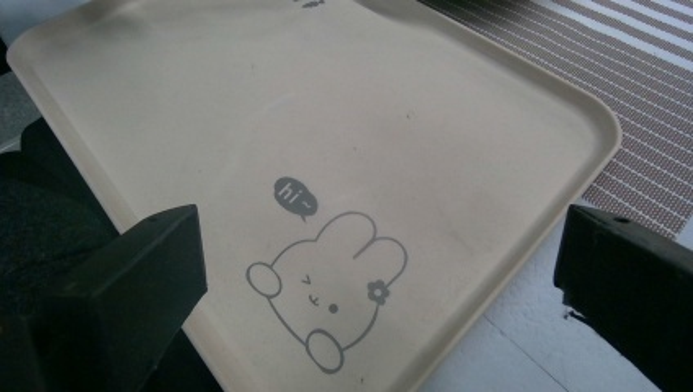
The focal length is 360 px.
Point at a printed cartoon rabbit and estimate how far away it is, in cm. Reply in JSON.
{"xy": [327, 294], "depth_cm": 17.9}
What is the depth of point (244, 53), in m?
0.275
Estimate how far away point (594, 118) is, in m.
0.224
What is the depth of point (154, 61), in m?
0.273
